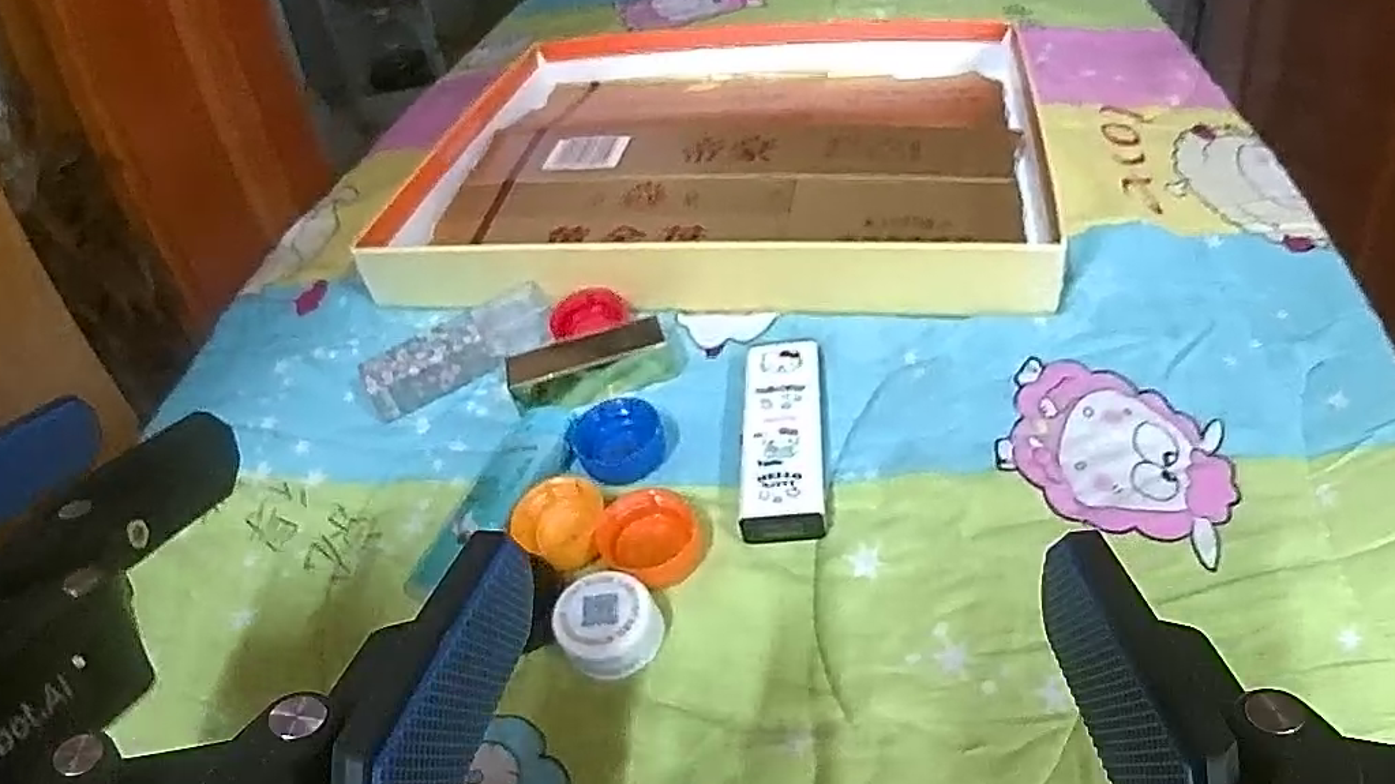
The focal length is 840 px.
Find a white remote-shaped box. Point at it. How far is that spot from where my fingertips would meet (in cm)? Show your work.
Where the fingertips would meet: at (800, 551), depth ≈ 12.9 cm
White remote-shaped box: at (783, 443), depth ≈ 26.0 cm
Forward = object depth - fingertip depth = 26.0 - 12.9 = 13.1 cm
Right of the fingertips ≈ -0.4 cm
Down from the fingertips ≈ 0.2 cm
Distance = √(forward² + right² + down²) = √(13.1² + (-0.4)² + 0.2²) = 13.1 cm
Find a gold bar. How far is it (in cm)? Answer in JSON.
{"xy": [592, 371], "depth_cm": 29.2}
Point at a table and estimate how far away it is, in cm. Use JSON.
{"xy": [1287, 423], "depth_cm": 25.5}
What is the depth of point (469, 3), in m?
2.018
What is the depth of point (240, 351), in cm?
34.0
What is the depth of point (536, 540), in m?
0.242
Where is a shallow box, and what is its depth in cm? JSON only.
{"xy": [715, 280], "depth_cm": 31.7}
